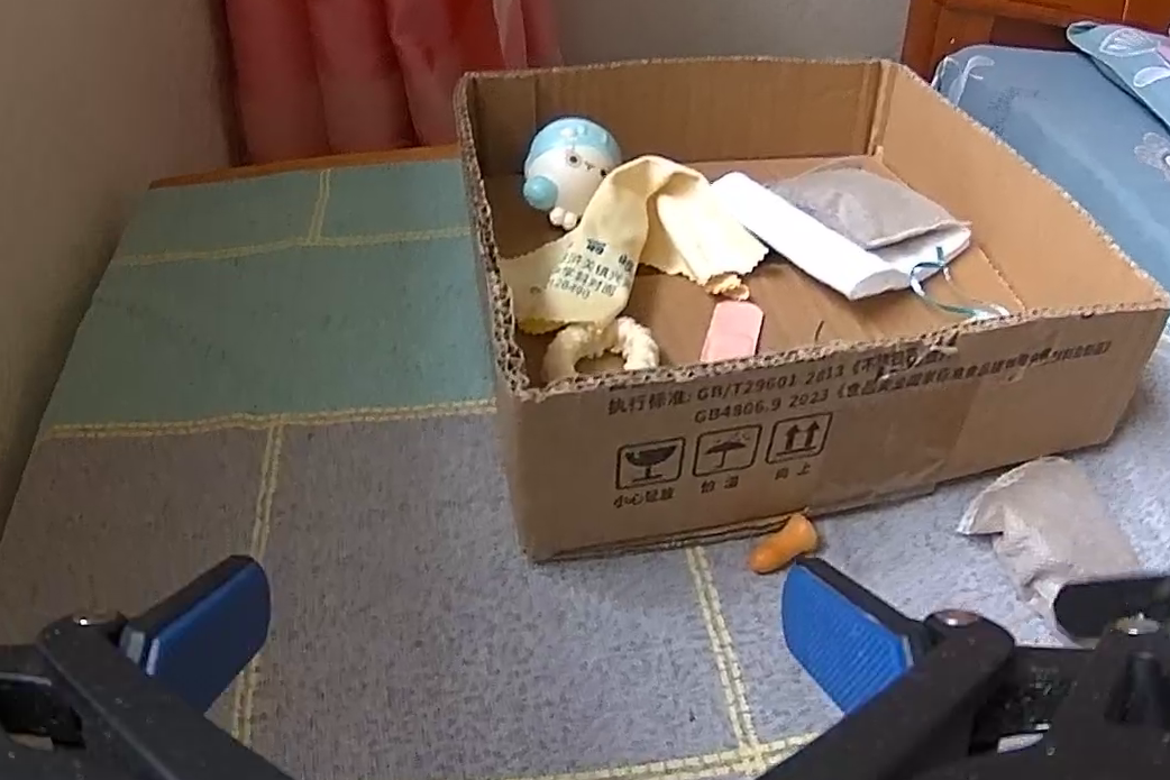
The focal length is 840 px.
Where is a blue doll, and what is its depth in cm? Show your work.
Position in the image: (559, 163)
Edges: (534, 209), (595, 122)
Apparent size = √((595 - 534)² + (209 - 122)²) = 106 px
Physical size ≈ 5.0 cm
Depth = focal length · physical size / apparent size = 840 · 5.0 / 106 = 39.6 cm
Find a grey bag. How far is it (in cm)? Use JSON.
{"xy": [860, 214], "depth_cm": 35.7}
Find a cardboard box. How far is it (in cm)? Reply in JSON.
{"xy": [817, 424], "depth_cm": 24.4}
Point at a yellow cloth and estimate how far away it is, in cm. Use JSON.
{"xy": [627, 242], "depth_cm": 33.5}
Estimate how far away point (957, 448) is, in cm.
26.8
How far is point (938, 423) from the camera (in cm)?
25.6
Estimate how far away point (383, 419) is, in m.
0.32
